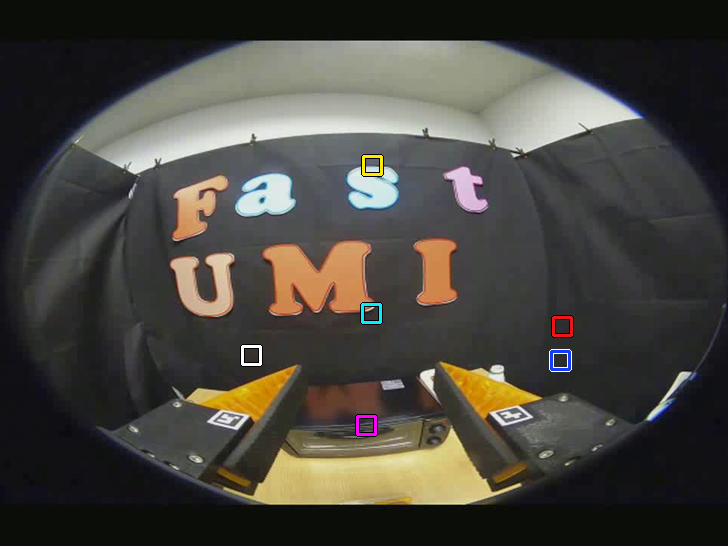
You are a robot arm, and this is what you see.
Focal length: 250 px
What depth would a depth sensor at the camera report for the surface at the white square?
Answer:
Roughly 33.4 inches.
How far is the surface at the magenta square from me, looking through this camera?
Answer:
Roughly 16.2 inches.
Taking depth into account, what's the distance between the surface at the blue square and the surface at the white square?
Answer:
Roughly 55.6 inches.
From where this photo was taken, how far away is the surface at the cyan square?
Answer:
Roughly 35.2 inches.
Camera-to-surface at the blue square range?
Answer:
Roughly 33.4 inches.
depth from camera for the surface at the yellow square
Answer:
Roughly 35.6 inches.
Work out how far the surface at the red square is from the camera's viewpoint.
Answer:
Roughly 34.6 inches.
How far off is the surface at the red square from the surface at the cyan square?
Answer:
Roughly 36.6 inches.
